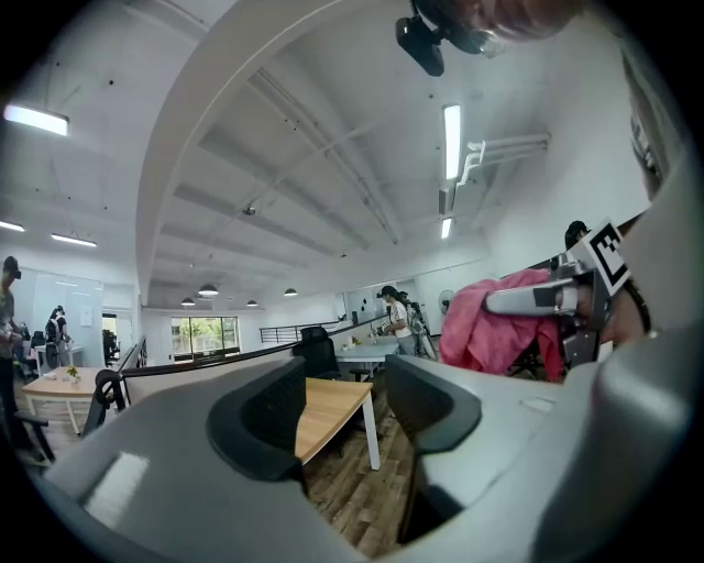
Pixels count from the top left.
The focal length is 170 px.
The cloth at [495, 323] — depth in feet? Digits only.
0.5

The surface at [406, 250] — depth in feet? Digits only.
18.8

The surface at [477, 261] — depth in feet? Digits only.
15.3

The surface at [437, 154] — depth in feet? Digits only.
7.3

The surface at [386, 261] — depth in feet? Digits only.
19.6

